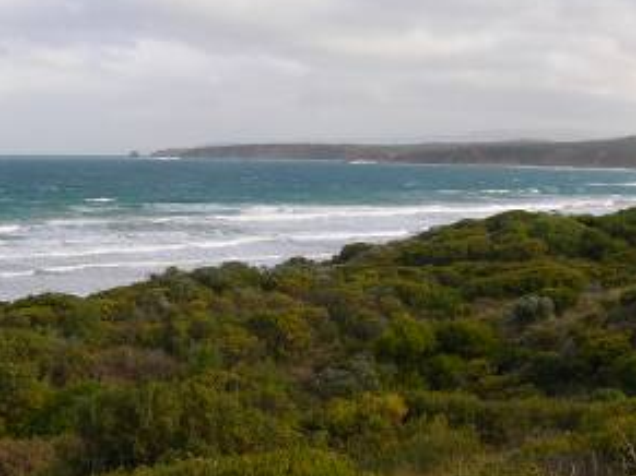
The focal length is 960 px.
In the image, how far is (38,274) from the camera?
30556 millimetres

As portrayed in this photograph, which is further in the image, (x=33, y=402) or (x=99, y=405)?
(x=33, y=402)

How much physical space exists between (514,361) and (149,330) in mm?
5507

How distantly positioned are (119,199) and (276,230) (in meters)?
22.8

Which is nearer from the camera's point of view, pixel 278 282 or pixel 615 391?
pixel 615 391

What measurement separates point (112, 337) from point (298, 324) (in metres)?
2.95

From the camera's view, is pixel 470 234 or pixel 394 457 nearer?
pixel 394 457

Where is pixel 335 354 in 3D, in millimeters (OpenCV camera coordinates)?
(251, 1770, 14583)

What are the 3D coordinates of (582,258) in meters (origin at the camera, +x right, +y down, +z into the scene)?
(6.26, 0.50, 23.53)

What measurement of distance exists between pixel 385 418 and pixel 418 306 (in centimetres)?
805

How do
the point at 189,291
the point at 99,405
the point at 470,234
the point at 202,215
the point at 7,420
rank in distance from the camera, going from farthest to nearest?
the point at 202,215 → the point at 470,234 → the point at 189,291 → the point at 7,420 → the point at 99,405

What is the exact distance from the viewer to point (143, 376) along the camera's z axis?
42.1 ft

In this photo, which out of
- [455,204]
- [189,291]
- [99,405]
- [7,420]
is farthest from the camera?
[455,204]

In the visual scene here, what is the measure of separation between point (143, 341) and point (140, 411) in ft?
21.4

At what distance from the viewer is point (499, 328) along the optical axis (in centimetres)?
1629

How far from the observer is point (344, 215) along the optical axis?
58.5 meters

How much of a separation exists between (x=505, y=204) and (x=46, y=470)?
206 feet

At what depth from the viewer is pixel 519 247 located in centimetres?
2371

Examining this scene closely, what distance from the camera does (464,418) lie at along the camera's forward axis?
1082 centimetres

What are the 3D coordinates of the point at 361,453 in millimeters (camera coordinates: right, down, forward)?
(393, 1982, 8901)

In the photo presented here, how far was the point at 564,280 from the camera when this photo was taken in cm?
1924

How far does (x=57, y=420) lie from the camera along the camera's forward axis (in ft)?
32.7

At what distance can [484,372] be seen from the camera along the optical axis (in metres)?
13.8
